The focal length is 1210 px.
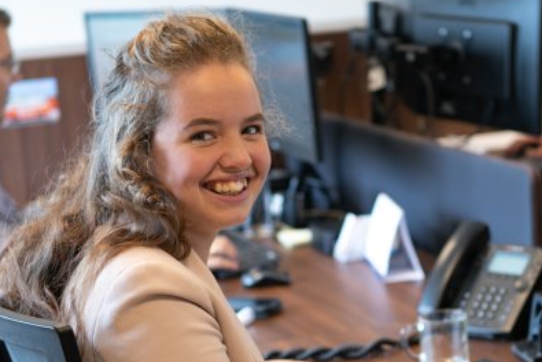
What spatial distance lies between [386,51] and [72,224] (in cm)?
192

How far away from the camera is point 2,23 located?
291 cm

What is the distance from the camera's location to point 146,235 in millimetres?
1404

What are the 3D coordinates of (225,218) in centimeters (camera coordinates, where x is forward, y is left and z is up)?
(147, 5, -5)

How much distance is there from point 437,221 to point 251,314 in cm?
54

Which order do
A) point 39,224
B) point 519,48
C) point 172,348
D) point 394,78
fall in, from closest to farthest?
1. point 172,348
2. point 39,224
3. point 519,48
4. point 394,78

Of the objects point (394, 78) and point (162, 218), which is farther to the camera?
point (394, 78)

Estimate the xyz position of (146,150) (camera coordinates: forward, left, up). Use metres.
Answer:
(1.46, 0.15, 0.04)

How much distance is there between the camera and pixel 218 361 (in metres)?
1.31

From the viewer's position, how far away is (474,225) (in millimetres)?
2256

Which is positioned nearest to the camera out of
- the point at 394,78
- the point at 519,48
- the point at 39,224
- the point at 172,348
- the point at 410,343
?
the point at 172,348

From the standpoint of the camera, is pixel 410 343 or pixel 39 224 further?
pixel 410 343

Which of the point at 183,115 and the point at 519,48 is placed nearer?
the point at 183,115

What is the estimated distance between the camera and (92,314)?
1.33 meters

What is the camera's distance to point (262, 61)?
3145 millimetres

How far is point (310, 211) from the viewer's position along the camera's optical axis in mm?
3188

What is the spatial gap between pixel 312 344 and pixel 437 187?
0.63 metres

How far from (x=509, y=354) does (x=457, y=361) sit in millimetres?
99

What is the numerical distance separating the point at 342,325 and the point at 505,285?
1.08ft

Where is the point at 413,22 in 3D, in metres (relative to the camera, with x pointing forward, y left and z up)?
(3.27, -0.38, 0.43)

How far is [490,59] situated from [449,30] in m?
0.18

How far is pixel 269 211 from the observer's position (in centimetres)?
319

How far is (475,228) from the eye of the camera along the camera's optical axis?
88.6 inches
